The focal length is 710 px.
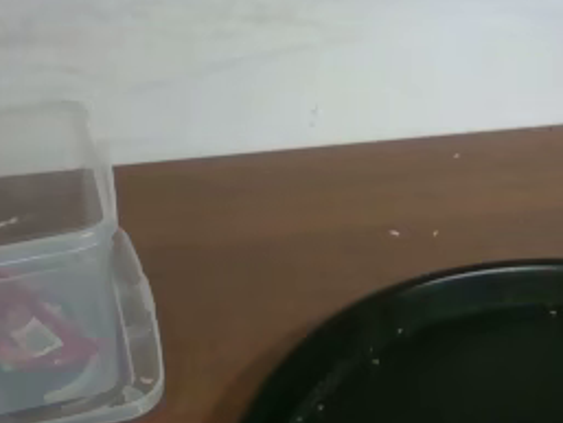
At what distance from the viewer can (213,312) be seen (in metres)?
0.422

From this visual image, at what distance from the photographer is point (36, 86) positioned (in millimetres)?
581

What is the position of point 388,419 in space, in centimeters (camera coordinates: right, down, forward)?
(5.0, 9.8, 33.9)

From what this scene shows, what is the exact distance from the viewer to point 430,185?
1.894 feet

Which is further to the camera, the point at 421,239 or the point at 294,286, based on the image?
the point at 421,239

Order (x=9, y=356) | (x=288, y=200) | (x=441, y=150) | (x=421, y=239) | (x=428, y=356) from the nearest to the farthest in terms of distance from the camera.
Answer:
(x=9, y=356) < (x=428, y=356) < (x=421, y=239) < (x=288, y=200) < (x=441, y=150)

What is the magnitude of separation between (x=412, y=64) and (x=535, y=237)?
0.210 metres

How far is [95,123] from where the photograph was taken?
606mm

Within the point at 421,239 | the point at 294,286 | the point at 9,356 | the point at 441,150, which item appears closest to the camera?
the point at 9,356

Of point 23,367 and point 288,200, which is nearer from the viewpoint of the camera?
point 23,367

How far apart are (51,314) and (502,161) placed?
433 millimetres

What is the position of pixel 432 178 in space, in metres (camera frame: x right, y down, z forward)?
(0.119, -0.026, 0.590)

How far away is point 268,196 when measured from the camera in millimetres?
563

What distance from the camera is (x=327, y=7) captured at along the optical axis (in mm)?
603

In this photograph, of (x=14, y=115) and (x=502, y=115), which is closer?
(x=14, y=115)

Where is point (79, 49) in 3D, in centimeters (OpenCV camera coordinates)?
(-16.6, -13.3, 57.5)

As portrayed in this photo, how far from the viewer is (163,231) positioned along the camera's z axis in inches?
20.19

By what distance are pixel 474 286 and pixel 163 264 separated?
0.645 ft

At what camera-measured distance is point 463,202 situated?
54.9 cm

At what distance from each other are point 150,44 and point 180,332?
0.281 m

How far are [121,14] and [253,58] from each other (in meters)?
0.115

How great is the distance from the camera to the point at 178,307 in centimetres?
42.6

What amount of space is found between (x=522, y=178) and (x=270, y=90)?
0.715 feet
